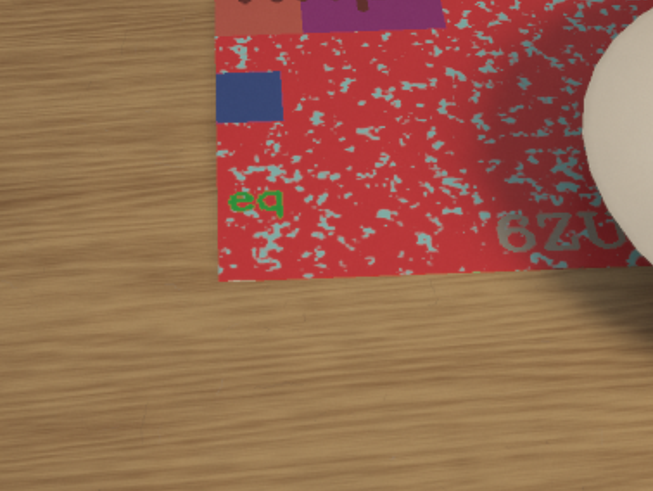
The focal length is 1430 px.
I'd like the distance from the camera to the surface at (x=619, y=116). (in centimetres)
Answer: From the viewpoint of this photo, the surface at (x=619, y=116) is 48.6 centimeters away.
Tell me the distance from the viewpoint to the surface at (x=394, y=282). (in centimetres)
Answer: In this image, the depth of the surface at (x=394, y=282) is roughly 45.7 centimeters.
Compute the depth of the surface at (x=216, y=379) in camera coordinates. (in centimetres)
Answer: The z-distance from the camera to the surface at (x=216, y=379) is 43.0 centimeters.
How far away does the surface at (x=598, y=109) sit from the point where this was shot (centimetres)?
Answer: The image puts the surface at (x=598, y=109) at a depth of 48.4 centimeters.
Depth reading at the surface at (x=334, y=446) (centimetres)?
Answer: Looking through the camera, the surface at (x=334, y=446) is about 41.4 centimeters away.
